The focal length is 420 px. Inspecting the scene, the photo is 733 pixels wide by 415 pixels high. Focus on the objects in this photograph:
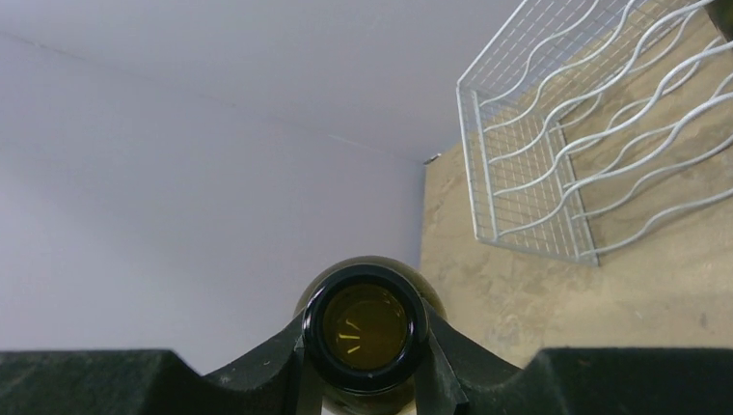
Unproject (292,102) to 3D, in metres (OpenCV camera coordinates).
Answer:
(-0.128, -0.182, 0.730)

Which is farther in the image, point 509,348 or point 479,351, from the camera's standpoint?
point 509,348

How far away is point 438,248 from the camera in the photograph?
2.398ft

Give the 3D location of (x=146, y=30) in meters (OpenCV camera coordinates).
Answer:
(-0.318, -0.255, 0.602)

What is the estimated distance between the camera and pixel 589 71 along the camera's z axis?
1.524 ft

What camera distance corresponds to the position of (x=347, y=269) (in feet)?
0.28

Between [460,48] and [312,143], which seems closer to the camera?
[460,48]

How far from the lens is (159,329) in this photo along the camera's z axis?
2.068 ft

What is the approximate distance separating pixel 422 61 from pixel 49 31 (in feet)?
1.85

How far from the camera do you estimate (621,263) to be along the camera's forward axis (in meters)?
0.40

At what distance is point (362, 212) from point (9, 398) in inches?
30.31

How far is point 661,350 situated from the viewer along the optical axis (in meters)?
0.03

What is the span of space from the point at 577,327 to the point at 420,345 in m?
0.40

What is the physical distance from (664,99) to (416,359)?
425 millimetres

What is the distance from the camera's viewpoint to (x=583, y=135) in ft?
1.55

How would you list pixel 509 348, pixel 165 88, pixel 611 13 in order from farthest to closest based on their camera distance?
pixel 165 88 → pixel 509 348 → pixel 611 13

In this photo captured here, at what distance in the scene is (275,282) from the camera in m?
0.71

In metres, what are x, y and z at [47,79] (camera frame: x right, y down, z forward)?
(-0.498, -0.200, 0.655)

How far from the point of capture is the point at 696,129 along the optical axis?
354mm

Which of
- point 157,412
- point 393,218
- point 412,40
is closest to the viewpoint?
point 157,412

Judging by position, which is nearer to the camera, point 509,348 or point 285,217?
point 509,348

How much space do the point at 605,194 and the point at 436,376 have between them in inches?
16.67

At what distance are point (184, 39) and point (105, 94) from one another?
0.605 feet
